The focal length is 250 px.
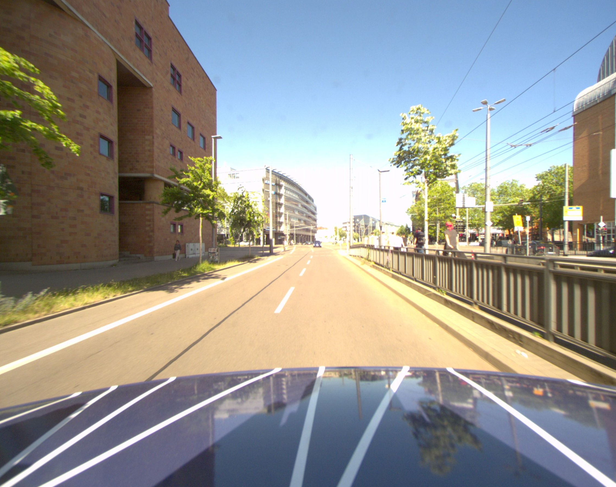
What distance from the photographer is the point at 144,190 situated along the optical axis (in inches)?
955

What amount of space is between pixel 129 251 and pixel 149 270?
632 cm

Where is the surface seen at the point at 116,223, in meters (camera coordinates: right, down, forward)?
(-11.74, -1.21, 16.14)

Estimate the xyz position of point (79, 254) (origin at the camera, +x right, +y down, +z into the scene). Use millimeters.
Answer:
(-11796, 569, 13705)

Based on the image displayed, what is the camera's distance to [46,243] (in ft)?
41.9

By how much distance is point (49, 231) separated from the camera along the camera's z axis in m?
12.8

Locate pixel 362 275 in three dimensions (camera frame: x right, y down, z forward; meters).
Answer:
(2.58, 1.48, 11.40)

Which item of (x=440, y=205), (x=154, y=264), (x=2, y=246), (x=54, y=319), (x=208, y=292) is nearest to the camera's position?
(x=54, y=319)

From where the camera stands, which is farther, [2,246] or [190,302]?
[2,246]

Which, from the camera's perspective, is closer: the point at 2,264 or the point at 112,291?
the point at 112,291

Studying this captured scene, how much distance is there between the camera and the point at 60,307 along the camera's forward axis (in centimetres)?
659

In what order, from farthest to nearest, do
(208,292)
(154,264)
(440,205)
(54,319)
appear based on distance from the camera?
(440,205), (154,264), (208,292), (54,319)

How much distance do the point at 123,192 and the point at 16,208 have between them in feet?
47.5

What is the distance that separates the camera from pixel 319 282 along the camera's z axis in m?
9.89

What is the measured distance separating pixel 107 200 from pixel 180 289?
10220 millimetres

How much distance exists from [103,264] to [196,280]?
690cm

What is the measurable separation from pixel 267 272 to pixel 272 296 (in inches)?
249

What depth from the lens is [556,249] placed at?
15586mm

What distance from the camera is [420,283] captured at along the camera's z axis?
6.39 m

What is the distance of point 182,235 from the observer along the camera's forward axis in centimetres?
2313

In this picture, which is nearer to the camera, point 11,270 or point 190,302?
point 190,302

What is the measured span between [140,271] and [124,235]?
6.89 m

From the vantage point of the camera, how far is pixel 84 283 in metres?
10.4
